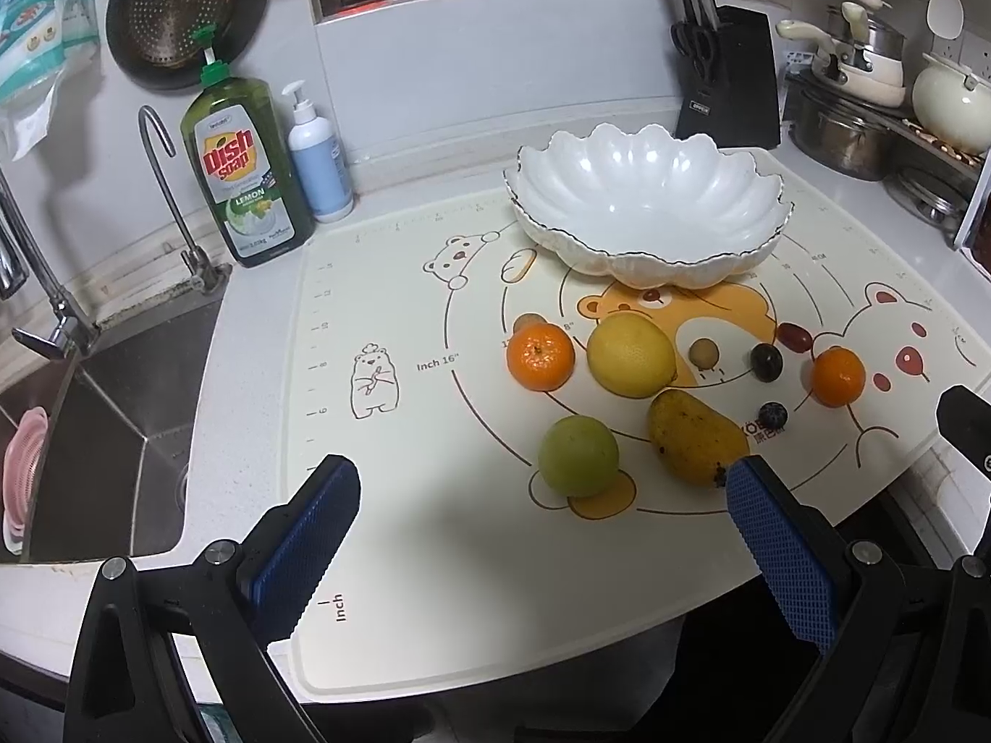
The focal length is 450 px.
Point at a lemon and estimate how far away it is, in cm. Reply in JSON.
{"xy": [630, 354], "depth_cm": 27.9}
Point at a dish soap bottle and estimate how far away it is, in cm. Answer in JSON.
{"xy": [236, 148], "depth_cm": 36.3}
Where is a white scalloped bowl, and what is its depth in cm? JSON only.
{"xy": [650, 210], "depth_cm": 48.1}
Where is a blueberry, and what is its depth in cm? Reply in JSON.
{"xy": [766, 364], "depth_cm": 30.2}
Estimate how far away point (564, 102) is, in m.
0.591
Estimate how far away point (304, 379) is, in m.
0.336
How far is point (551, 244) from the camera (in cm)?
36.6
